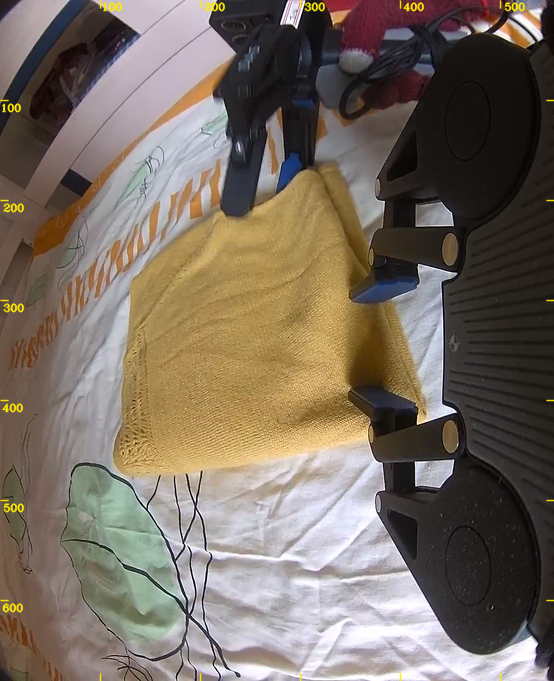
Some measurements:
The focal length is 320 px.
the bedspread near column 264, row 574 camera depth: 6.4 inches
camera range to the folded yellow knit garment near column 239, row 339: 7.6 inches
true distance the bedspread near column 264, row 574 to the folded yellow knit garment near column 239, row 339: 6.0 inches
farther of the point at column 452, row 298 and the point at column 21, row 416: the point at column 21, row 416
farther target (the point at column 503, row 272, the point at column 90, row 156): the point at column 90, row 156
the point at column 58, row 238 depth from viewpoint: 32.0 inches
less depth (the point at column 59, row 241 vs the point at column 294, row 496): the point at column 294, row 496
